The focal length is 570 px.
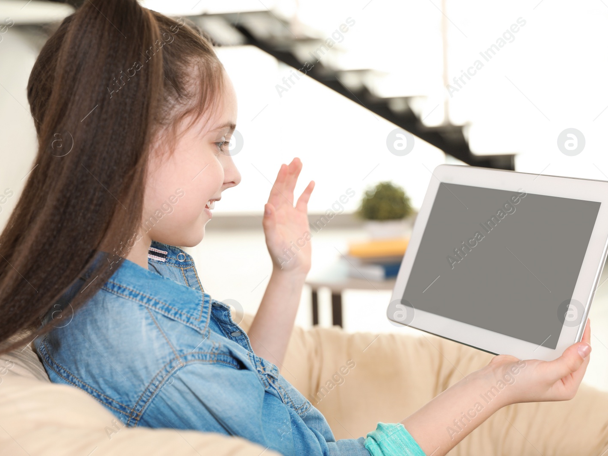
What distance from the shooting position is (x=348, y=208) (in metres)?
6.18

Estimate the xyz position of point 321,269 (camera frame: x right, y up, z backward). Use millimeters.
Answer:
(65, -158, -2159)

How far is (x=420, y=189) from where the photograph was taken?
548 centimetres

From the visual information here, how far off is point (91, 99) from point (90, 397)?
37 centimetres

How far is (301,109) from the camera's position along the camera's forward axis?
5.38 m

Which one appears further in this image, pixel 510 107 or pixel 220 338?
pixel 510 107

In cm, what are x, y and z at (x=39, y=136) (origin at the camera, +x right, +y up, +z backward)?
(-36, 12, -78)

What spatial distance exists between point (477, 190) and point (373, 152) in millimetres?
4433

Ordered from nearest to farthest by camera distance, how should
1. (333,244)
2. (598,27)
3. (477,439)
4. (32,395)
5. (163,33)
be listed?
(32,395)
(163,33)
(477,439)
(598,27)
(333,244)

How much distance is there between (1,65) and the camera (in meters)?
3.93

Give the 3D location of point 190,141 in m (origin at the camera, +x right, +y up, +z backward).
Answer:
(-0.16, 0.12, -0.80)

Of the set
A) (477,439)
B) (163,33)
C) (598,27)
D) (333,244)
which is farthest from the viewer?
(333,244)

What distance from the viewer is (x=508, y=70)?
453cm

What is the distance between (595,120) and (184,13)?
3.24 meters

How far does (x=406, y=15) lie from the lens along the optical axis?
4.75 metres

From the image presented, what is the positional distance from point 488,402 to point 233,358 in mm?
356

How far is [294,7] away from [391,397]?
361 cm

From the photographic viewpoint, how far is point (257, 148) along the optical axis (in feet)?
17.5

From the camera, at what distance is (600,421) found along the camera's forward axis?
1.13 meters

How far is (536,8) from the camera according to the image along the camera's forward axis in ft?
14.3

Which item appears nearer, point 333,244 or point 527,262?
point 527,262

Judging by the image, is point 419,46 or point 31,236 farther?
point 419,46

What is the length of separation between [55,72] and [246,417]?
19.8 inches
